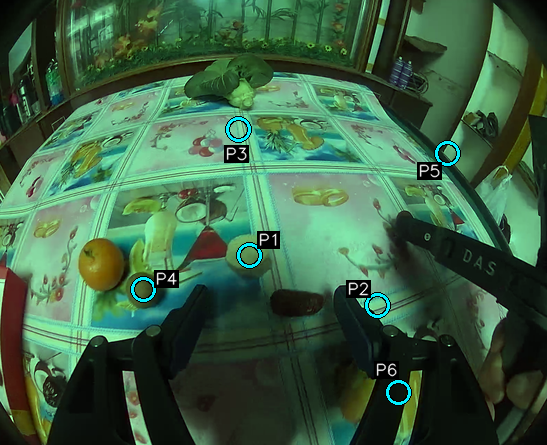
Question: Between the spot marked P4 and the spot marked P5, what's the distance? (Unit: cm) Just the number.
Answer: 141.2

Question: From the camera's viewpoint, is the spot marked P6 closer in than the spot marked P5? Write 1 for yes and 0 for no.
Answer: 1

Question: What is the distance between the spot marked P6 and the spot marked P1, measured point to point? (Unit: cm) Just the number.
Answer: 10.3

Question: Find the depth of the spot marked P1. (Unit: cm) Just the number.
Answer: 12.3

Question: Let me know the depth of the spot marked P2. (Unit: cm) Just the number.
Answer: 12.6

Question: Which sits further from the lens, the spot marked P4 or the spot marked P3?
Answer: spot marked P3

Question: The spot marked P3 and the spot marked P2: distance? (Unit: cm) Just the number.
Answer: 24.1

